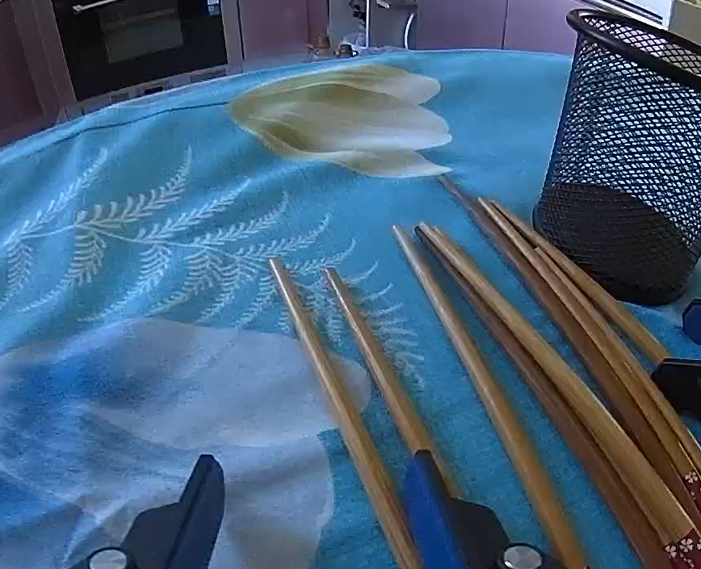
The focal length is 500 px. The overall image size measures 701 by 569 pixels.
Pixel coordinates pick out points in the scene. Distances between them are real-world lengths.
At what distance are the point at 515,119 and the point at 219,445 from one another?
0.262m

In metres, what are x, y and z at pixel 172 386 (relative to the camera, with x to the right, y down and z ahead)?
(-0.056, 0.031, 0.147)

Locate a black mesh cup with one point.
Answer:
[651, 172]

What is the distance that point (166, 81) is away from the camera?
2.160 metres

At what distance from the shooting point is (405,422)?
0.139m

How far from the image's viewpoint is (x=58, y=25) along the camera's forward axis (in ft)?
5.713

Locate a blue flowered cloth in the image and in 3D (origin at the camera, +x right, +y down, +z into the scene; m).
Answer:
[67,300], at (-0.110, 0.004, 0.172)

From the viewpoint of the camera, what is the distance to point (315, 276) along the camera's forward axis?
0.186 metres

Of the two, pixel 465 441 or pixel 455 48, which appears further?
pixel 455 48

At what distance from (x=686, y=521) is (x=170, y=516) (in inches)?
5.30

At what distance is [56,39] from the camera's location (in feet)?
5.817

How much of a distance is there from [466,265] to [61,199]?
0.189m

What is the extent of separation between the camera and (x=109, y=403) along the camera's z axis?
5.54 inches

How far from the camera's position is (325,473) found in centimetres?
12.9

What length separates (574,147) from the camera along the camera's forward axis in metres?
0.174

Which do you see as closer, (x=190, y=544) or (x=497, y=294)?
(x=190, y=544)

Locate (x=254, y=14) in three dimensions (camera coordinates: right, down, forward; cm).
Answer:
(-42.9, -130.9, 211.1)

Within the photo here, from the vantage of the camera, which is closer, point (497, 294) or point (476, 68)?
point (497, 294)

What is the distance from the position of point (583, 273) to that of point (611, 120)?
0.063 metres
